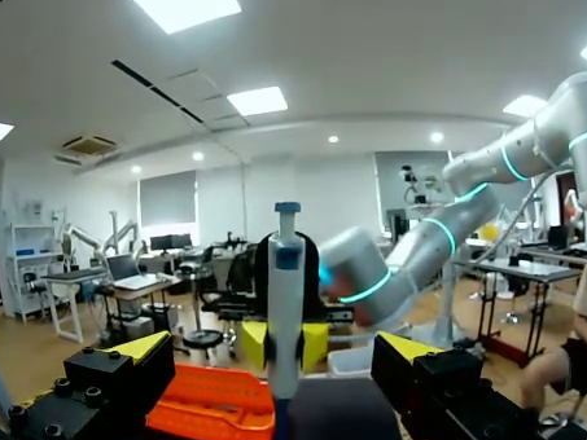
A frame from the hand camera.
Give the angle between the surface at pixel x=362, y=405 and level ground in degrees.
Around 0°
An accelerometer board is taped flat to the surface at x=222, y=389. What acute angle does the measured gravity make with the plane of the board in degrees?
Around 8°
